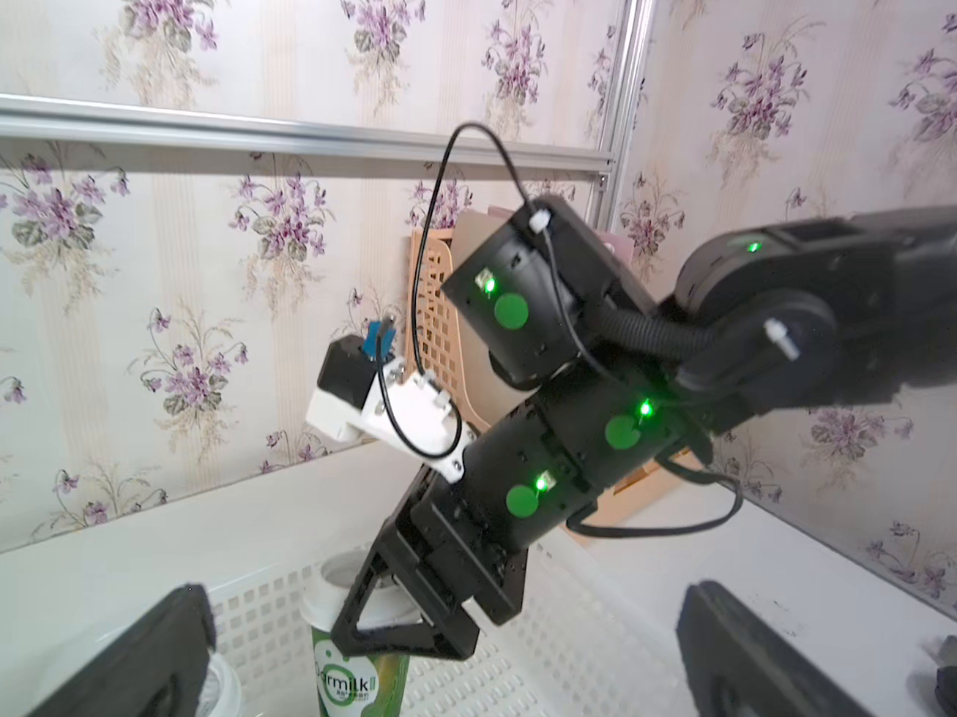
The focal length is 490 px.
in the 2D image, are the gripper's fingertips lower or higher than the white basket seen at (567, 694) higher
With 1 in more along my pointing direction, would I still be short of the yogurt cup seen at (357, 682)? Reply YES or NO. YES
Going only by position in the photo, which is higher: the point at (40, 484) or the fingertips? the point at (40, 484)
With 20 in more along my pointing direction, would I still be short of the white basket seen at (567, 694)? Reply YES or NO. NO
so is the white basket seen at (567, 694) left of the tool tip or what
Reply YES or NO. NO
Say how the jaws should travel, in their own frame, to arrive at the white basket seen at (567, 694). right 3.7 in, down 13.0 in, forward 6.4 in
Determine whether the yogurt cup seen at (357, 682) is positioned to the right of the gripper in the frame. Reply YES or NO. NO
